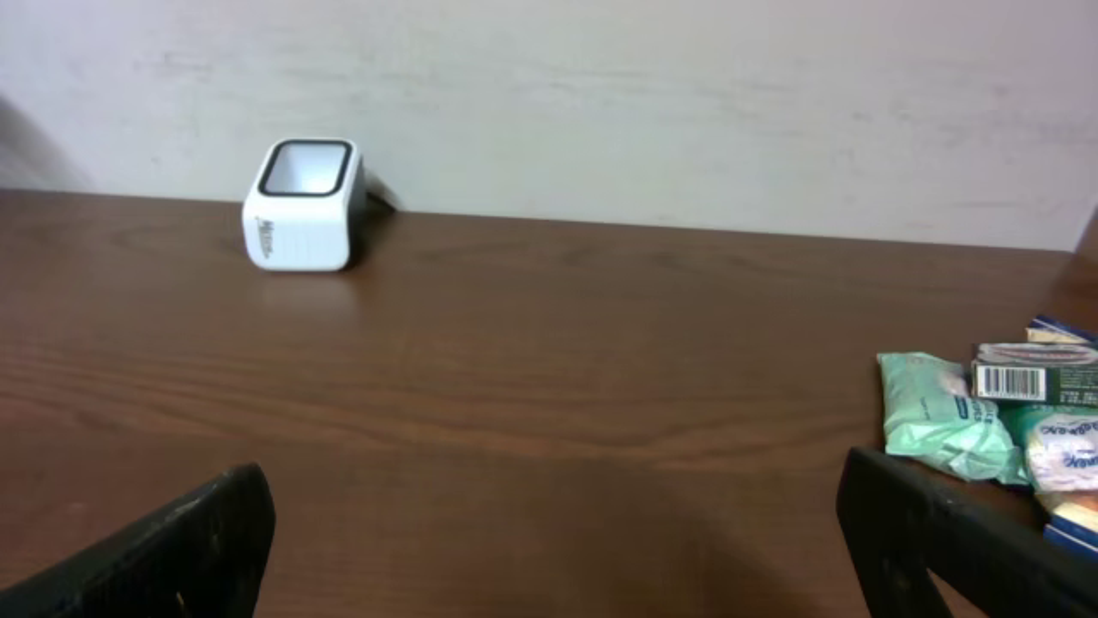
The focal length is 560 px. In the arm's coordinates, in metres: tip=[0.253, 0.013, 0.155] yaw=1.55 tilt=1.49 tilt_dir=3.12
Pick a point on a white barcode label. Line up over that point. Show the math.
White barcode label: at (1004, 383)
Going straight down, the gripper lands: below the image
Error right in the image ≈ 0.275 m
Error up in the image ≈ 0.201 m
Image right, in the arm's axes = (cos(yaw), sin(yaw)) = (cos(1.55), sin(1.55)) = (0.021, 1.000)
Image up, in the arm's axes = (-sin(yaw), cos(yaw)) = (-1.000, 0.021)
Move = error right · image right + error up · image up = 0.275 · (0.021, 1.000) + 0.201 · (-1.000, 0.021) = (-0.195, 0.279) m
New position = tip + move = (0.253, 0.013) + (-0.195, 0.279) = (0.058, 0.292) m
Length of the move = √((-0.195)² + 0.279²) = 0.340 m
Already lined up (within 0.02 m)? 0.340 ≥ 0.02, so no
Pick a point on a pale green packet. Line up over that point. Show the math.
Pale green packet: at (944, 426)
Going straight down, the gripper lands: below the image
Error right in the image ≈ 0.232 m
Error up in the image ≈ 0.179 m
Image right, in the arm's axes = (cos(yaw), sin(yaw)) = (cos(1.55), sin(1.55)) = (0.021, 1.000)
Image up, in the arm's axes = (-sin(yaw), cos(yaw)) = (-1.000, 0.021)
Move = error right · image right + error up · image up = 0.232 · (0.021, 1.000) + 0.179 · (-1.000, 0.021) = (-0.174, 0.236) m
New position = tip + move = (0.253, 0.013) + (-0.174, 0.236) = (0.079, 0.249) m
Length of the move = √((-0.174)² + 0.236²) = 0.293 m
Already lined up (within 0.02 m)? 0.293 ≥ 0.02, so no
